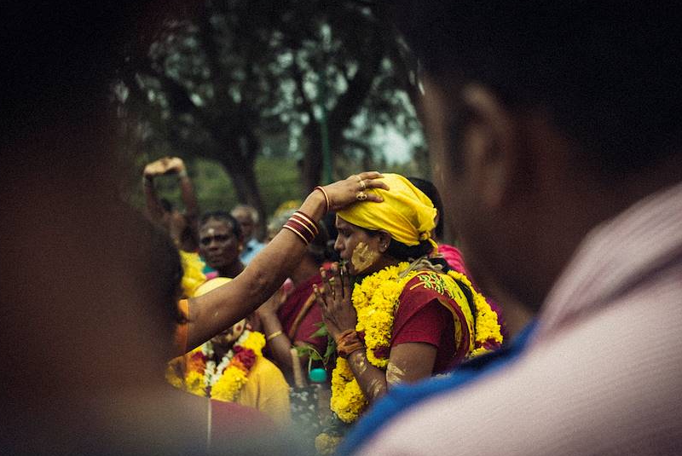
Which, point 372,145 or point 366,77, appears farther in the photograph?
point 372,145

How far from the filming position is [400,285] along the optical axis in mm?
3086

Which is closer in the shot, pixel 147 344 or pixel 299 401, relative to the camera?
pixel 147 344

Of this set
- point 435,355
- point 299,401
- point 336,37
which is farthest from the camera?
point 336,37

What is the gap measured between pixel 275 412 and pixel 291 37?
34.7ft

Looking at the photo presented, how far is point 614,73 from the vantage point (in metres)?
0.92

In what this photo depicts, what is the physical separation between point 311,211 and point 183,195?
530 cm

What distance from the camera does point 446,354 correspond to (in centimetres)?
300

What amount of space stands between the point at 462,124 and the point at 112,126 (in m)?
0.51

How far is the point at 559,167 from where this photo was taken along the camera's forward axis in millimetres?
965

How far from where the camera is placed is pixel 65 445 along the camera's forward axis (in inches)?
40.7

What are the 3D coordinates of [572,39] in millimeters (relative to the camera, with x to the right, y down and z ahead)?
(269, -219, 928)

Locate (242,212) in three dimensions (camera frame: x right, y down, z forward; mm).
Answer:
(-1085, -169, 8865)

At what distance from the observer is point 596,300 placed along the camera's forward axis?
0.85 meters

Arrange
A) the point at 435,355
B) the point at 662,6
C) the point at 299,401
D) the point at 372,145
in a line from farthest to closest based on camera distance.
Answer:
the point at 372,145 > the point at 299,401 > the point at 435,355 > the point at 662,6

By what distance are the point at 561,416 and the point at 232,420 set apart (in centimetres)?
59

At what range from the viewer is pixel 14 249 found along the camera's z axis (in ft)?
3.51

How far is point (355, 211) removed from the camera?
3.18 m

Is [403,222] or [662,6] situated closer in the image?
[662,6]

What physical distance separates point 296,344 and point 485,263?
3.11 metres

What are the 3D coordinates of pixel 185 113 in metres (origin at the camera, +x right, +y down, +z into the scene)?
(-3.40, -2.49, 17.59)

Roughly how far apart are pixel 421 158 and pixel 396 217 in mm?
12078

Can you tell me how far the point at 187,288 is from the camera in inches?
124
